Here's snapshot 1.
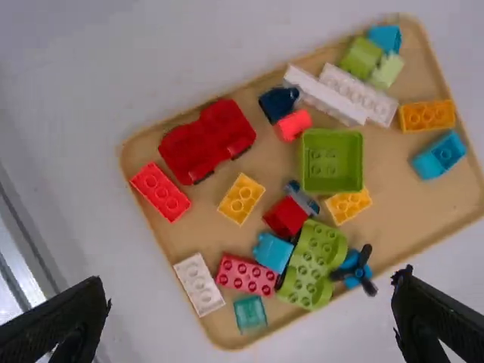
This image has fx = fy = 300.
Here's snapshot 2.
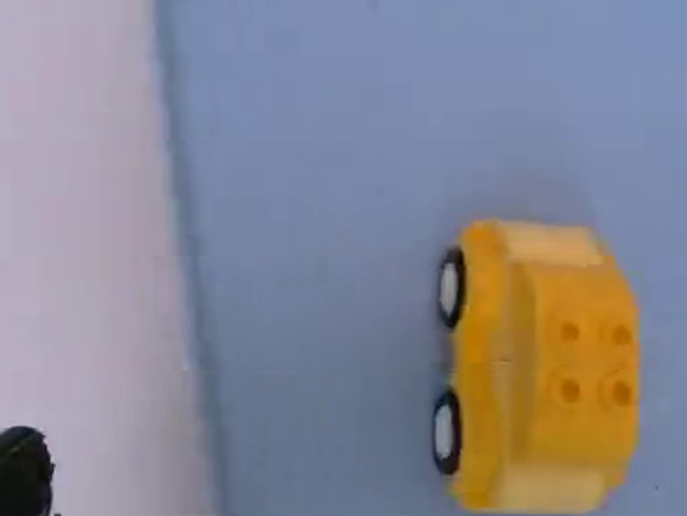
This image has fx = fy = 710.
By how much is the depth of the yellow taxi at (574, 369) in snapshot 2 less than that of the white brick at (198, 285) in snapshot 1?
11.9cm

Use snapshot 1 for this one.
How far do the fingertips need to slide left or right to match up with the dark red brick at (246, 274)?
Left 0.3cm

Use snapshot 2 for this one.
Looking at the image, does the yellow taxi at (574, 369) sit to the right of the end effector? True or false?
True

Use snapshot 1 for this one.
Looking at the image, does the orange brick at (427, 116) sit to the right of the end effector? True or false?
True

